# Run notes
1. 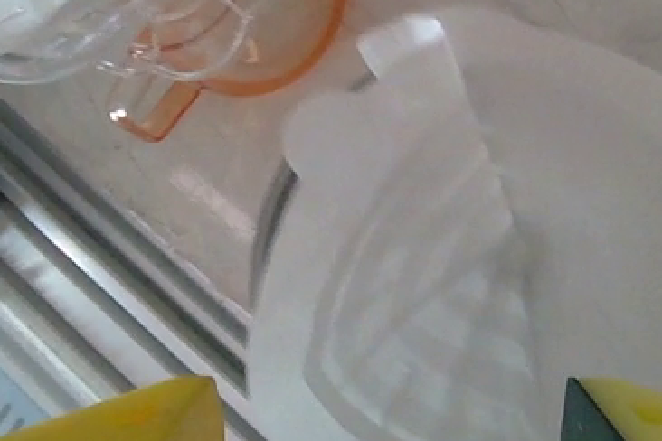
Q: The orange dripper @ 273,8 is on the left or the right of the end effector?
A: Left, as far as I can tell.
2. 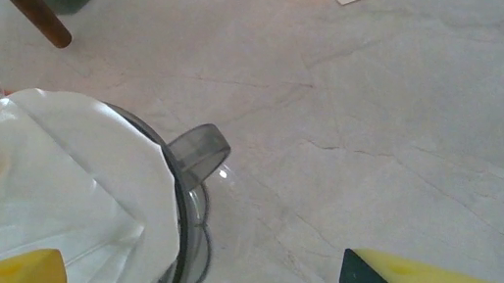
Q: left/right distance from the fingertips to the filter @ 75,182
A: 45 mm left, roughly.
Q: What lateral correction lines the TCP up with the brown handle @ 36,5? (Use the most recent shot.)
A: Looks like 136 mm left.
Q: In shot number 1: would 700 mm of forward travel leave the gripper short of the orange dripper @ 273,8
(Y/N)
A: N
